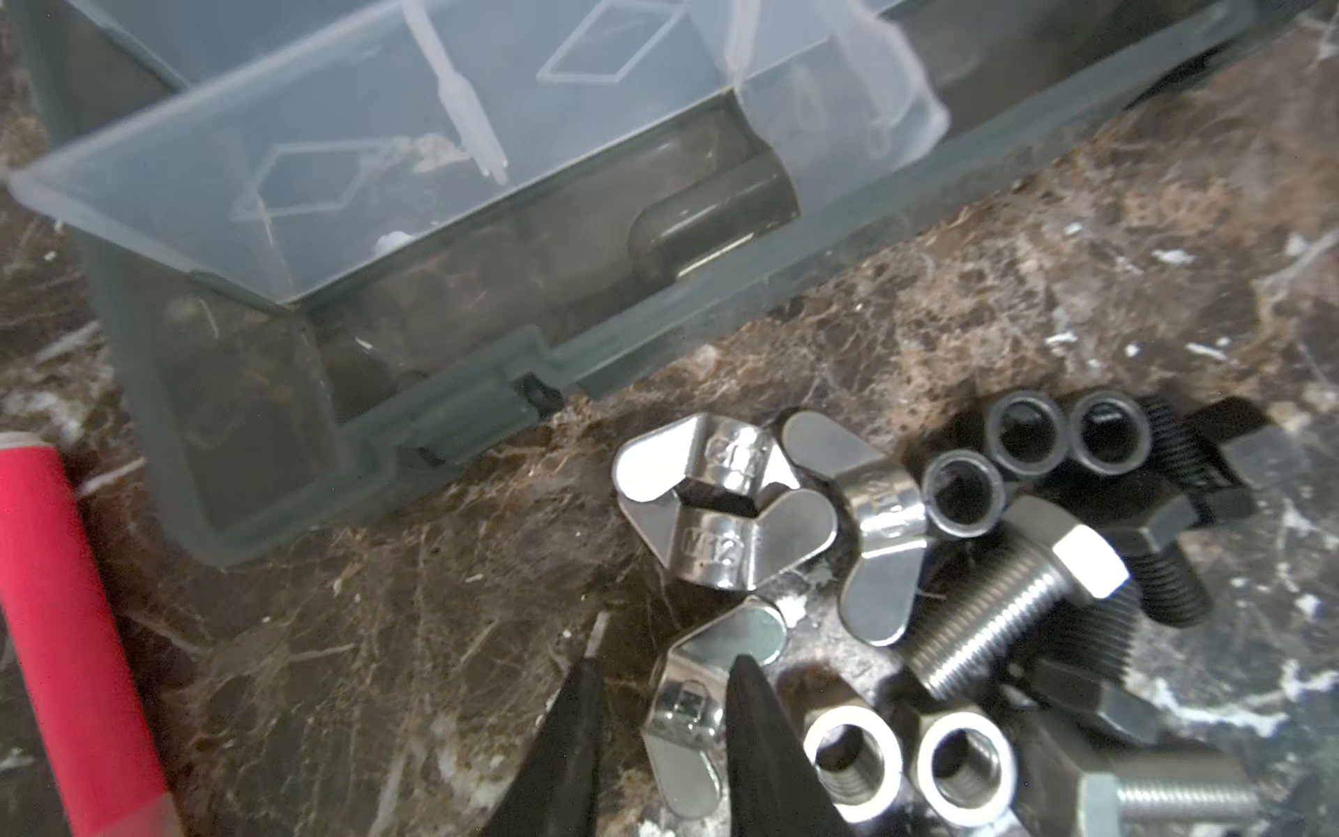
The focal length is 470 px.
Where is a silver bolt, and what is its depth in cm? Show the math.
Position in the image: (1053, 562)
Opposite edges: (908, 667), (1088, 527)
Size in pixels = sqrt((1088 - 908)^2 + (667 - 527)^2) = 228 px
Actual size ≈ 4.9 cm
Distance from the camera = focal length * actual size / size in pixels = 470 * 4.9 / 228 = 10.1 cm
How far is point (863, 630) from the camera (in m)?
0.109
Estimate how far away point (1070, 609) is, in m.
0.116
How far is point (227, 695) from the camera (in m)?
0.125
